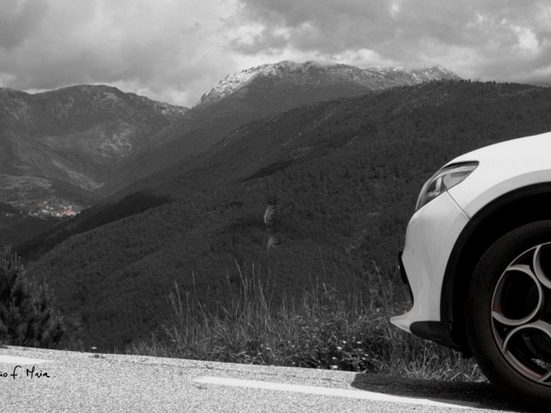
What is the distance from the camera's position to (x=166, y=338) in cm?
689

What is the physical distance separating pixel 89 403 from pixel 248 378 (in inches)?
36.6

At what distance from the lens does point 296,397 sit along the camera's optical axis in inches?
140

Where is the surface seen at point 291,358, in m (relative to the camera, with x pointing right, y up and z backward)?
(0.10, -1.01, -5.65)

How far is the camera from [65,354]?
4.88m

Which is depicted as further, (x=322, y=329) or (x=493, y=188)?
(x=322, y=329)

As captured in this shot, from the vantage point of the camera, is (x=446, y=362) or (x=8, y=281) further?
(x=8, y=281)

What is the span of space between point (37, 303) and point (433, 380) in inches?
1187

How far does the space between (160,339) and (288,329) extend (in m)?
1.61

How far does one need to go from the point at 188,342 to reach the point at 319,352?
118 cm

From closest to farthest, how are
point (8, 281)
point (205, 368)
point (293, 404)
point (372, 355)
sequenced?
point (293, 404), point (205, 368), point (372, 355), point (8, 281)

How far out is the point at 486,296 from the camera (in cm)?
335

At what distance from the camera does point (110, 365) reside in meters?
4.44

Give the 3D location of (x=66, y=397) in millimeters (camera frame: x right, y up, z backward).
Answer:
(-835, -767, -3474)

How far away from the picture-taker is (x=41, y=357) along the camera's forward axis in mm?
4627

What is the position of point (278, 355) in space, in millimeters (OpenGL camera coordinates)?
(21, -998, -5734)

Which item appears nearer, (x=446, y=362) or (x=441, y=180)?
(x=441, y=180)

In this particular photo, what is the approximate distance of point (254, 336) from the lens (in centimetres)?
607

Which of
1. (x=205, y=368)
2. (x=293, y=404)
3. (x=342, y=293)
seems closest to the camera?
(x=293, y=404)

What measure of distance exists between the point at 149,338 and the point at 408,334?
8.90 feet

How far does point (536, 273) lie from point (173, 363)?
216 cm

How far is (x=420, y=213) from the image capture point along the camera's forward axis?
3646 millimetres

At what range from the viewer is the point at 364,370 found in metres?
5.36
